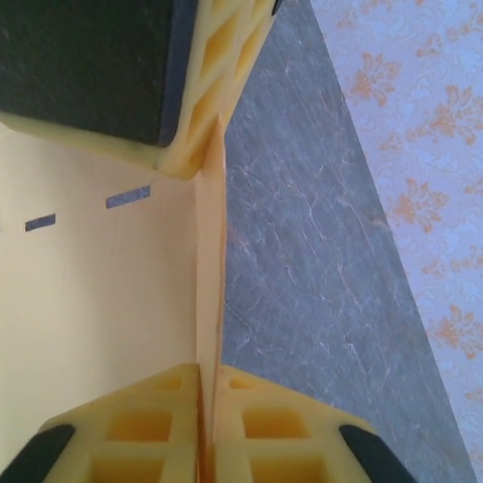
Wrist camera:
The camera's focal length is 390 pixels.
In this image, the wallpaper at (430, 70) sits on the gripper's right.
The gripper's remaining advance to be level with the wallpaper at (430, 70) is 348 mm.
